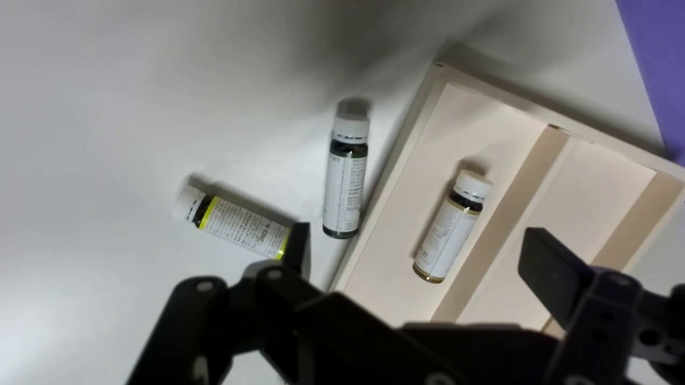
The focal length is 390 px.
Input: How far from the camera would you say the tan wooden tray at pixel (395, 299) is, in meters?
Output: 0.301 m
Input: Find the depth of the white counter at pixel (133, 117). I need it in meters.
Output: 0.244 m
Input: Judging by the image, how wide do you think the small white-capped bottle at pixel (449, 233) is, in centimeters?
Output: 2.4 cm
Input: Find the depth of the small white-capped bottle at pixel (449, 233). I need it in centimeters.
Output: 25.5 cm
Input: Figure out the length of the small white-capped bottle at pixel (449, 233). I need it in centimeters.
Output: 8.0 cm
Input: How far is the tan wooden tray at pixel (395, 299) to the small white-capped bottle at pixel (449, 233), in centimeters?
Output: 7.7 cm
